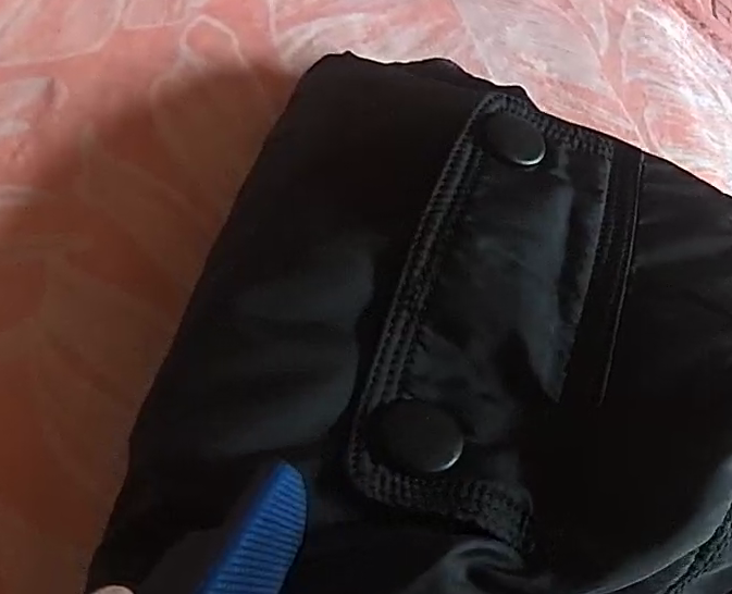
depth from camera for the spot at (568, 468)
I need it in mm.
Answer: 133 mm
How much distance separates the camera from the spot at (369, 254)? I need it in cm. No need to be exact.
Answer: 15 cm
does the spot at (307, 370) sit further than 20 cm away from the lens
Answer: no
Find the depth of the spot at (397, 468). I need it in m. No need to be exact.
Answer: 0.13 m
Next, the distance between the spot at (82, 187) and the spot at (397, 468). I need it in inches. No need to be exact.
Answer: 6 in
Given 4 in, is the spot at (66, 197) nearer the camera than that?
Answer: no
